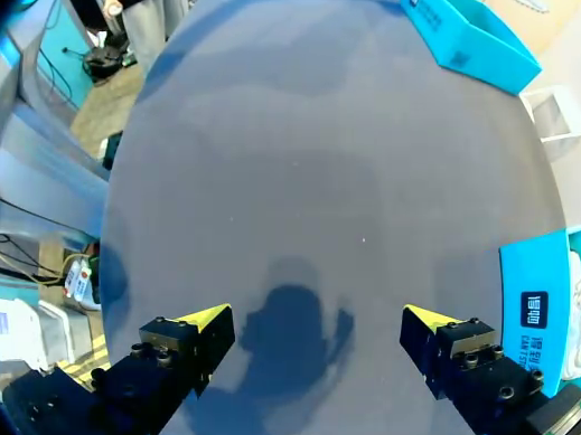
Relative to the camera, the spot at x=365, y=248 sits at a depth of 28 cm.
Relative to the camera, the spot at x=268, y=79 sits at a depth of 35 cm.
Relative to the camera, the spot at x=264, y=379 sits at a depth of 24 cm.
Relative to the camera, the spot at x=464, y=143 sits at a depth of 32 cm.
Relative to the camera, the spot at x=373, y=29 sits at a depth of 40 cm.
